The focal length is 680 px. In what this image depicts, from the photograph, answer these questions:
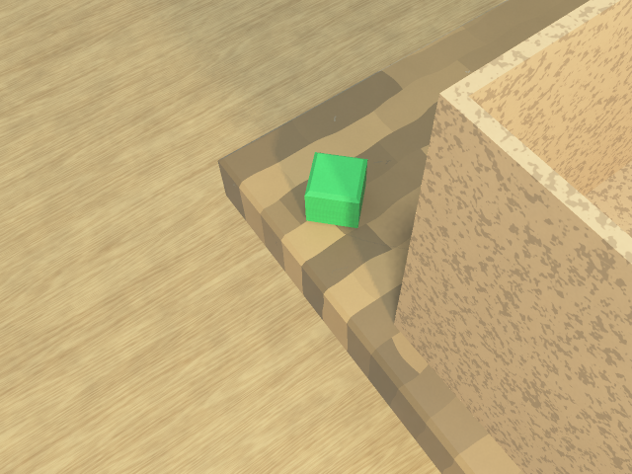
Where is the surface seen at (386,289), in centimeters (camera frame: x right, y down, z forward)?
(2.6, 1.9, 25.0)

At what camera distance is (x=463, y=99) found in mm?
138

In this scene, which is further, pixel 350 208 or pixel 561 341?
pixel 350 208

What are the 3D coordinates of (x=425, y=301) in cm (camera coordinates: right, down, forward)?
(3.3, 2.0, 20.7)

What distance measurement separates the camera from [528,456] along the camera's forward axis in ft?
0.673

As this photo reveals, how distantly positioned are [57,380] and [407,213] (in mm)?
1015

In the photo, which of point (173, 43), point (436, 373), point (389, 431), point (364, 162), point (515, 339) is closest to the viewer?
point (515, 339)

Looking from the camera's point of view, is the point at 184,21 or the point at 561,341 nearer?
the point at 561,341

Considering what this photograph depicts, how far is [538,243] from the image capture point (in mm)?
139

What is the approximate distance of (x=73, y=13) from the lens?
5.185ft

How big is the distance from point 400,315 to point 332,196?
5.0cm

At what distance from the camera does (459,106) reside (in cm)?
13.7

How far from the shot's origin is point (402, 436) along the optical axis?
1074 mm

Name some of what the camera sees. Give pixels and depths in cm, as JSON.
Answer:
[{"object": "block", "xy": [336, 190], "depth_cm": 24.8}]

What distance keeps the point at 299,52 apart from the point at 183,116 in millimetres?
298

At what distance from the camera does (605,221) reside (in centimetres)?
12.3

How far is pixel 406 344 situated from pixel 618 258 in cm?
12.5

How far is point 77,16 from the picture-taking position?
1575 mm
